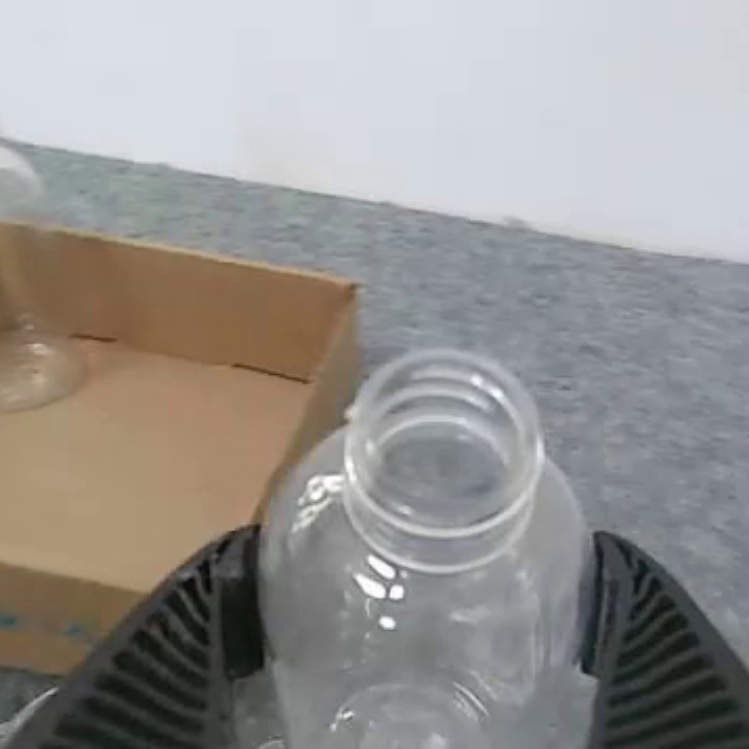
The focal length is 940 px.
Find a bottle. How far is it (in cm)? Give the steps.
Pixel: (424, 542)
Endpoints: (261, 607), (580, 607)
Size in the image = 580 − 261 = 319 px
Real size ≈ 4.1 cm
Depth = focal length × real size ÷ size in the image = 940 × 4.1 ÷ 319 = 12.1 cm
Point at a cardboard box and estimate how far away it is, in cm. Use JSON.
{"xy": [135, 462], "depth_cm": 35.1}
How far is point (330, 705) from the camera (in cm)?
12.5
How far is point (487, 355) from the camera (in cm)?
42.3
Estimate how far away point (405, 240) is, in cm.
49.6
